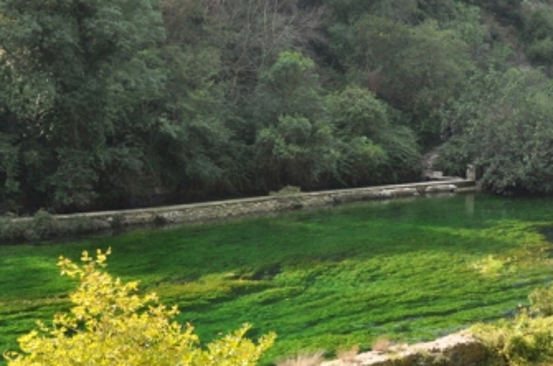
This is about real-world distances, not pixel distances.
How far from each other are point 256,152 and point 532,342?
16897 millimetres

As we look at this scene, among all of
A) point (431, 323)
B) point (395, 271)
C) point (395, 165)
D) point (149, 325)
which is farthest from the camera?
point (395, 165)

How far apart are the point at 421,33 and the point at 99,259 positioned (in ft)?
96.5

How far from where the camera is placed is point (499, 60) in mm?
38528

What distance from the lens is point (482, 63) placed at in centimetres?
3821

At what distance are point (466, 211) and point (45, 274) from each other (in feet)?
47.3

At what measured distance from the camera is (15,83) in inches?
746

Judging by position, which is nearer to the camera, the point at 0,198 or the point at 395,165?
the point at 0,198

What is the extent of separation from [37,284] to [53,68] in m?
7.73

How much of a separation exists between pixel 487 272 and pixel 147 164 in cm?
1156

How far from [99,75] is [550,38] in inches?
1452

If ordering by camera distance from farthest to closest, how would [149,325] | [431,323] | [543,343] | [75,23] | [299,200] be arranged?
[299,200], [75,23], [431,323], [543,343], [149,325]

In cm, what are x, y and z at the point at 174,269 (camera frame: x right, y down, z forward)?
(-211, 178, 1511)

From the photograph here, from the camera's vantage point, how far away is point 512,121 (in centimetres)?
2889

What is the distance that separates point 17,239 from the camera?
18.1m

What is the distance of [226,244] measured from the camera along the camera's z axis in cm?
1794

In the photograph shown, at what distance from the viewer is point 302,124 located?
2457cm

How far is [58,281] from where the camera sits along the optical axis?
1386cm

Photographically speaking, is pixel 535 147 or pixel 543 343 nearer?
pixel 543 343

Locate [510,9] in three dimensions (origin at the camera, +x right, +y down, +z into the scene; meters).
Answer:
(15.83, -11.79, 49.22)

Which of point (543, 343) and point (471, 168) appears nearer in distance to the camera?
point (543, 343)

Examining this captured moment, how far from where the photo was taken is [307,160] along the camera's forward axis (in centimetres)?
2522

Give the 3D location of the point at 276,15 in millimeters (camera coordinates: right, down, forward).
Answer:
(-4, -7171, 31038)
